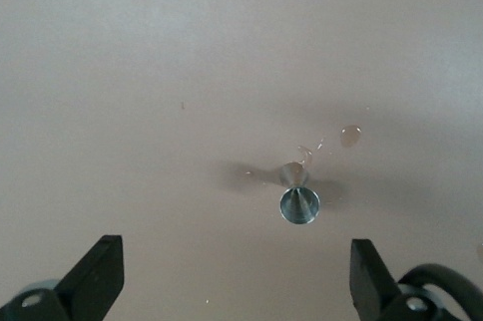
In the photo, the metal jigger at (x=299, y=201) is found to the right of the gripper.
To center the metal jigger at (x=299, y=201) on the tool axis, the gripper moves 2.2 in to the right and 3.0 in down.
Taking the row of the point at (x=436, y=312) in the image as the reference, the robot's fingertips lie above it.
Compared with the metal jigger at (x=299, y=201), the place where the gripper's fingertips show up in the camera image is lower.
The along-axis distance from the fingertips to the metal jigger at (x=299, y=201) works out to 12.1 in.
